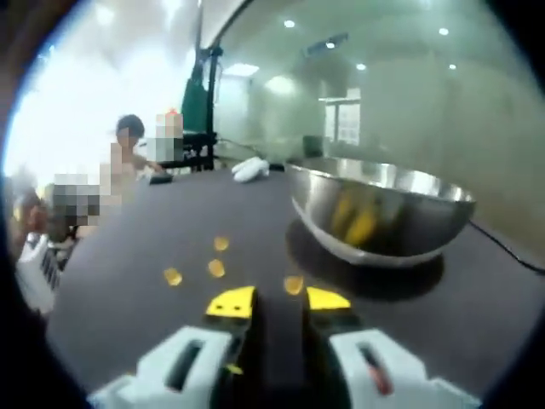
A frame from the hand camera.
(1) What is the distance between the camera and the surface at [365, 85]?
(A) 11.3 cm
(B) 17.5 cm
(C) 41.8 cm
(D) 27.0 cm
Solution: C
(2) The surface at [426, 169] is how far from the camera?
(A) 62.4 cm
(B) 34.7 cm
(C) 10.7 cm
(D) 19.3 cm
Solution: B
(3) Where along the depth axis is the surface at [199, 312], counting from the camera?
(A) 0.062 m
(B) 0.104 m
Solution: B
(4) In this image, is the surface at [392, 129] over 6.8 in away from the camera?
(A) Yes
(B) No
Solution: A
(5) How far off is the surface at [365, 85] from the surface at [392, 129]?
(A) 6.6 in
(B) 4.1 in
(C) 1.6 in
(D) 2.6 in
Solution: A
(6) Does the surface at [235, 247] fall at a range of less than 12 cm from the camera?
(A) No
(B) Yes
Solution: A
